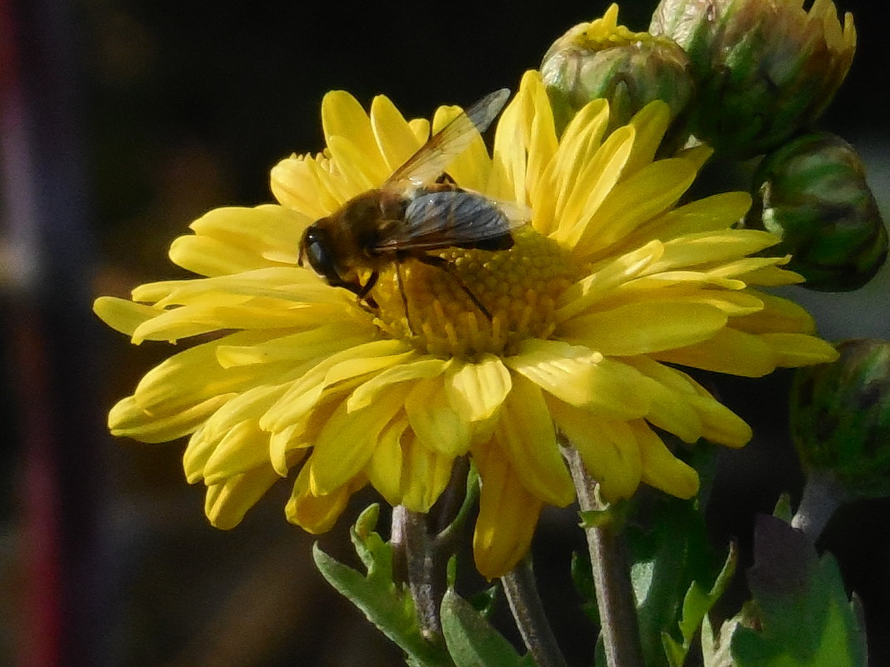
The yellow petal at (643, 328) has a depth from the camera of 102mm.
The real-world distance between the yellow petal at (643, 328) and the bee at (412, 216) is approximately 21mm.
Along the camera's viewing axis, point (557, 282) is 113mm out.
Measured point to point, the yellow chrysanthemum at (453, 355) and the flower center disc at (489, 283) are 6mm apart.
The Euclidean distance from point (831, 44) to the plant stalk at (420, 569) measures 45mm.
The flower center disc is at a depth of 114mm.
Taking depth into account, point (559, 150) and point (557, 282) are 9mm apart.
